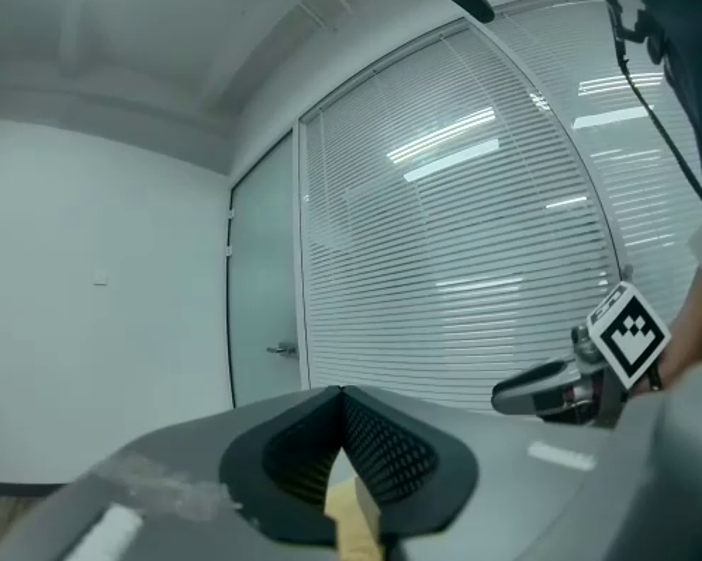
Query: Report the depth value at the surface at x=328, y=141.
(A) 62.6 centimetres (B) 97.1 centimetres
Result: B
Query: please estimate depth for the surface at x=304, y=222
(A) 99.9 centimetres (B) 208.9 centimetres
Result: A
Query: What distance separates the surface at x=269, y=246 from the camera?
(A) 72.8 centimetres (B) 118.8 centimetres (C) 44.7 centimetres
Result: B
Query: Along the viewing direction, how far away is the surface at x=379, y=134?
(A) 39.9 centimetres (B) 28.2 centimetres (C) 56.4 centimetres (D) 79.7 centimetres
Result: D
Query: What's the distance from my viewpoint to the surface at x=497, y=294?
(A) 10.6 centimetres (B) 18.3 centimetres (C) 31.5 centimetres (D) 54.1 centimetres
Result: D
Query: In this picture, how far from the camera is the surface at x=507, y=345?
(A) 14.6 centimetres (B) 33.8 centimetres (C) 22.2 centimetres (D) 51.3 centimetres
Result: D
